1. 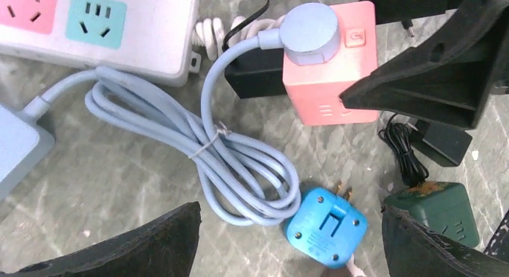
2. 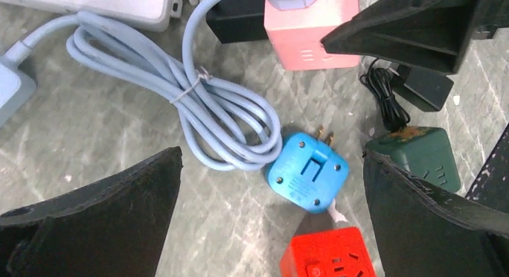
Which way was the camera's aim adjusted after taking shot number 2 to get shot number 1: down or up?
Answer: Up.
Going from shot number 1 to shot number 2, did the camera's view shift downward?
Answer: Yes.
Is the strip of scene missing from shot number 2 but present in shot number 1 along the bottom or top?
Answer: Top.
